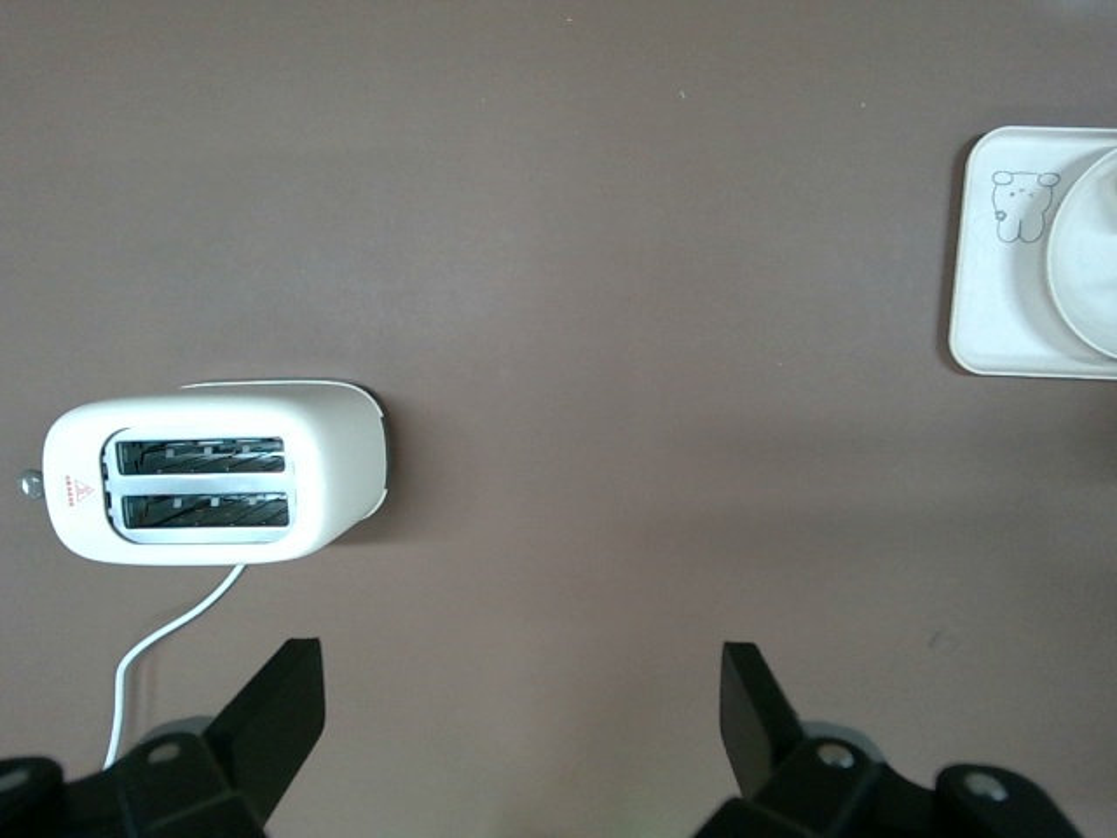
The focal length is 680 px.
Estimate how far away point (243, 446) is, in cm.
51.9
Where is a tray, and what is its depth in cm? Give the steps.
Pixel: (1009, 330)
Endpoints: (1033, 128), (1033, 376)
Span in the image = 376 - 128 = 248 px
True span: about 22.2 cm
Depth = focal length * true span / span in the image = 680 * 22.2 / 248 = 60.9 cm
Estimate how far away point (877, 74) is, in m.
0.603
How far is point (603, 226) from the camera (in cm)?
62.5
